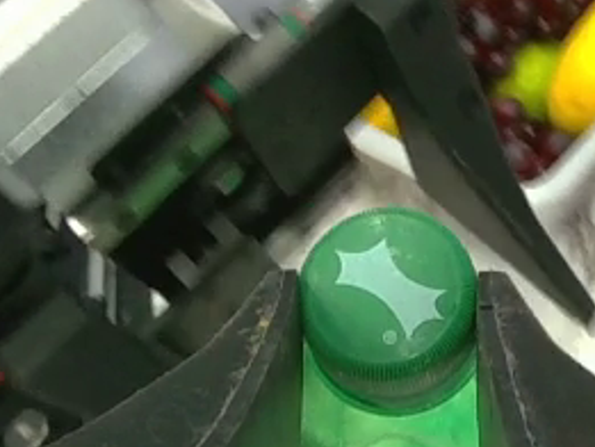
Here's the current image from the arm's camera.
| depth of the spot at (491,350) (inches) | 4.2 |
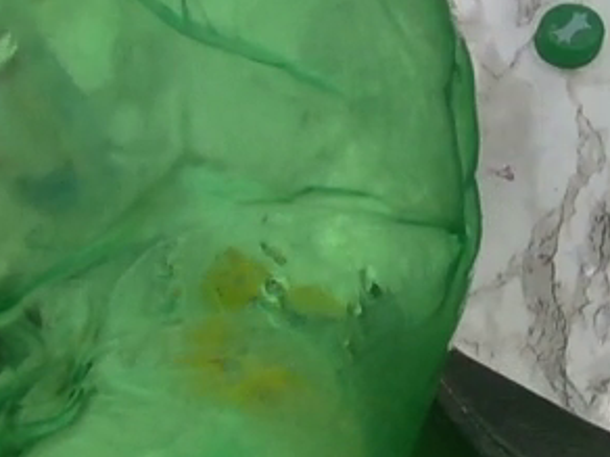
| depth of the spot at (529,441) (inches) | 3.4 |
